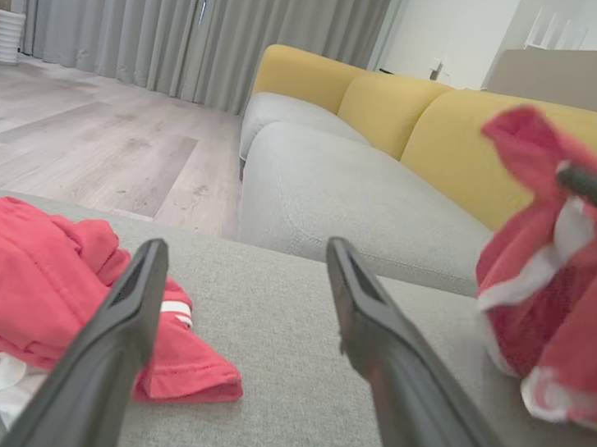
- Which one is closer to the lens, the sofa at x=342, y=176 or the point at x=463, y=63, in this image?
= sofa at x=342, y=176
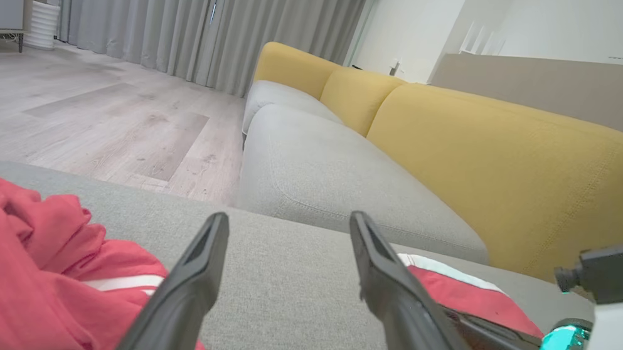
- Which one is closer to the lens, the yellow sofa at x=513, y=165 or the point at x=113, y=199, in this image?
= point at x=113, y=199
